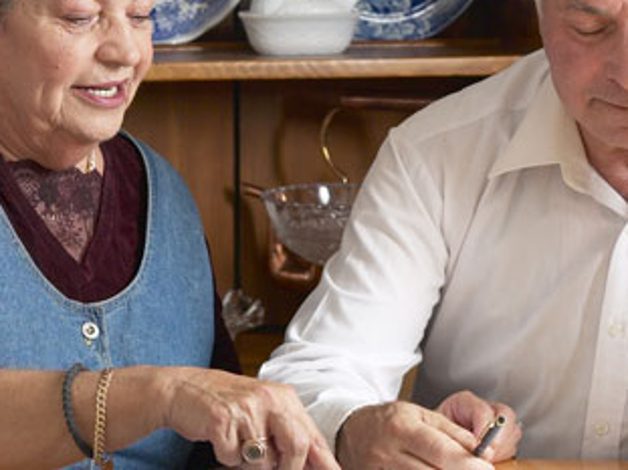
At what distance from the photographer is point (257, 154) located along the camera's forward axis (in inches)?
115

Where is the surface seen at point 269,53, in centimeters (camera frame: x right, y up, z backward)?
(-7, 30, -262)

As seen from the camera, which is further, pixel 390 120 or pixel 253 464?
pixel 390 120

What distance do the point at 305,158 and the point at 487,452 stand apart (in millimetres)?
1461

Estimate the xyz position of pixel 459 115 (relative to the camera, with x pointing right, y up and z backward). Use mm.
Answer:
(184, 151, -2038)

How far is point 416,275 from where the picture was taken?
1964mm

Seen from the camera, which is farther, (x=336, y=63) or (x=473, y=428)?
(x=336, y=63)

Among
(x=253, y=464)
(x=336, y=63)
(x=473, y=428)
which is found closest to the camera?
(x=253, y=464)

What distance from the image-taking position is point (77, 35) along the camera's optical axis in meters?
1.86

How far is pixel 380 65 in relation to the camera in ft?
8.45

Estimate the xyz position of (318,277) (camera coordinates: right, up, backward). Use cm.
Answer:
(1, -8, -284)

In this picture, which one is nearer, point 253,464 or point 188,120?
point 253,464

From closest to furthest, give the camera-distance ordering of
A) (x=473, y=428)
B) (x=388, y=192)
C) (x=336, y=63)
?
1. (x=473, y=428)
2. (x=388, y=192)
3. (x=336, y=63)

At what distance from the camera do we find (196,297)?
2.04 metres

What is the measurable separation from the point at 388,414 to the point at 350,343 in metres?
0.34

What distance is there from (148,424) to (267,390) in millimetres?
124

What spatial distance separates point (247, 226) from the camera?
116 inches

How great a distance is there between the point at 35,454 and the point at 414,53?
1346mm

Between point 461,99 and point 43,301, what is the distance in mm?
603

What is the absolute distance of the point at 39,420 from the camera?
1.49 meters

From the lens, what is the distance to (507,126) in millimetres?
2015

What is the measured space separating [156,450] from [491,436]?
572mm

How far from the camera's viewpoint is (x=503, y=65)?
2.63 m
